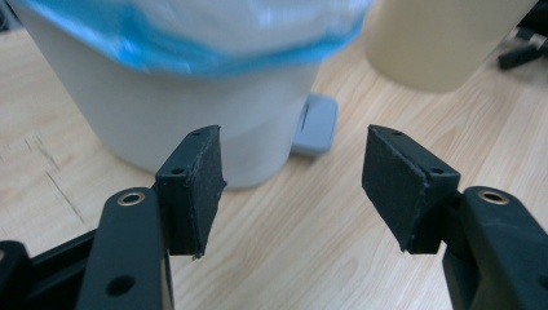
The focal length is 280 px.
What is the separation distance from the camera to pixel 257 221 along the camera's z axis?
0.717 ft

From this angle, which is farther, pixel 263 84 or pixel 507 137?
pixel 507 137

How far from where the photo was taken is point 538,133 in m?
0.313

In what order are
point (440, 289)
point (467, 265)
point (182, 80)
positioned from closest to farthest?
1. point (467, 265)
2. point (182, 80)
3. point (440, 289)

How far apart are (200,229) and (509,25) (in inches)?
13.97

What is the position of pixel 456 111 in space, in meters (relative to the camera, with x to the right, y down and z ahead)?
(0.213, -0.051, 0.325)

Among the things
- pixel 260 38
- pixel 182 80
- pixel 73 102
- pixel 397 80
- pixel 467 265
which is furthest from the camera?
pixel 397 80

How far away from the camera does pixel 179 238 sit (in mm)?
81

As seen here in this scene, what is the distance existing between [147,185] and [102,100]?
0.081 metres

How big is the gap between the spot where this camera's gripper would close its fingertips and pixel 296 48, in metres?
0.057

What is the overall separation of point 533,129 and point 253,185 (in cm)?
32.6

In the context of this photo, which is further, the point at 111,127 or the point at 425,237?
the point at 111,127

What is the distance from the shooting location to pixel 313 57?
14.1 cm

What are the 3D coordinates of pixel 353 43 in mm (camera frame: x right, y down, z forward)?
(114, -162, 403)

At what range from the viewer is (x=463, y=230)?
2.77 inches

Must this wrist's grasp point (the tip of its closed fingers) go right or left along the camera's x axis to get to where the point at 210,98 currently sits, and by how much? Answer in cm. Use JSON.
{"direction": "left", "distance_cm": 4.4}

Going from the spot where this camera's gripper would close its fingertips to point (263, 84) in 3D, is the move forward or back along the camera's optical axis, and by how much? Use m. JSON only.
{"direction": "forward", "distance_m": 0.036}

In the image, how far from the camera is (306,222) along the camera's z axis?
22.2 centimetres

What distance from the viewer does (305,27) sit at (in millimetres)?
125

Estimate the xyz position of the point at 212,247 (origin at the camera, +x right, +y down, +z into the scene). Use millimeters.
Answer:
(-45, 67, 203)

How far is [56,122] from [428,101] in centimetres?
39.9

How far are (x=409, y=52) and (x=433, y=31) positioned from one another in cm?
3.3

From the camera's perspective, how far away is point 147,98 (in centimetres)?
15.7

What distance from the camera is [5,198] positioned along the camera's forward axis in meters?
0.213

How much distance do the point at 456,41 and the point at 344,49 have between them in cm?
14.0

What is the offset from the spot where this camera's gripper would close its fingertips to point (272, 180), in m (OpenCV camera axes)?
(-0.012, 0.020, 0.132)

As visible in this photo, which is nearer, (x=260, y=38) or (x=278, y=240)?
(x=260, y=38)
